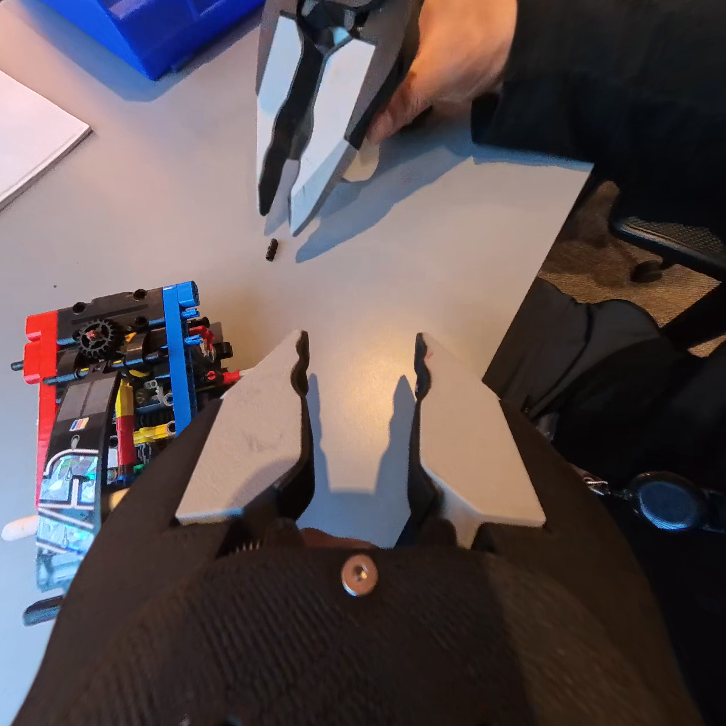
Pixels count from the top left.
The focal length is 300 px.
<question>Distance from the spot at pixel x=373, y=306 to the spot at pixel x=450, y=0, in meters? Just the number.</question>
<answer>0.174</answer>
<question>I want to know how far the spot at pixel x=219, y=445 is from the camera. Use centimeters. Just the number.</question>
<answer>7.7</answer>
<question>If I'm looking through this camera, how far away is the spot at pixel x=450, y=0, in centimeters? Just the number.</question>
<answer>17.1</answer>
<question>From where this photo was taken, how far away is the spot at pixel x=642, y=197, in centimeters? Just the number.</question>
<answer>25.5</answer>
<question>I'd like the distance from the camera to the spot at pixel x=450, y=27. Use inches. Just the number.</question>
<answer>6.8</answer>
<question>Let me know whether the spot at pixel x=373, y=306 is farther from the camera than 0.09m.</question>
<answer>yes</answer>
